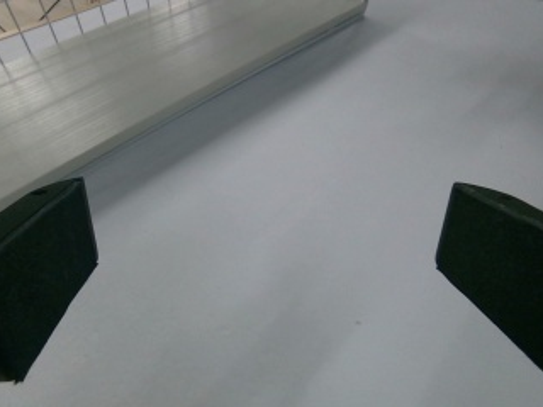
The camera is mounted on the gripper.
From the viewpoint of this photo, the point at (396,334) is 7.1 inches away.
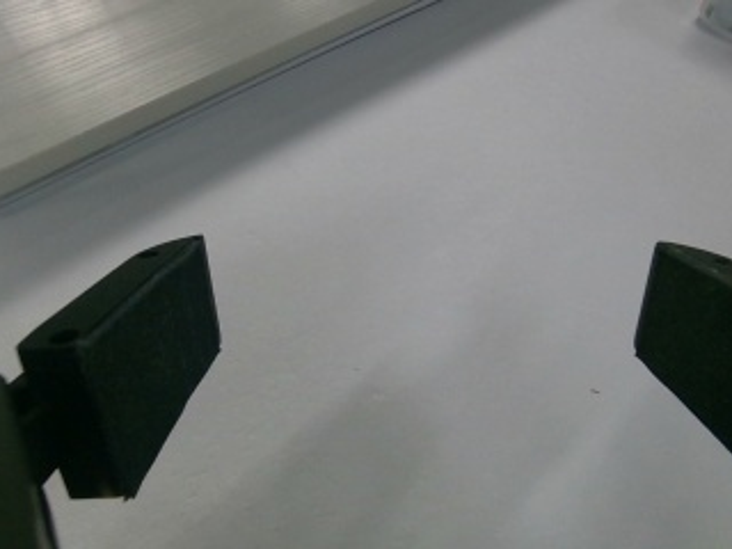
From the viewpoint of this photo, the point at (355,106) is 8.8 inches away.
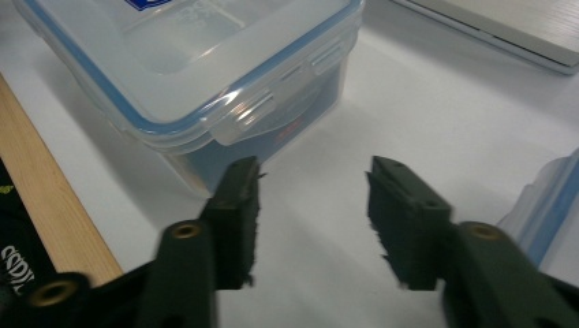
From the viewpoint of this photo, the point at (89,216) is 6.5 inches away.
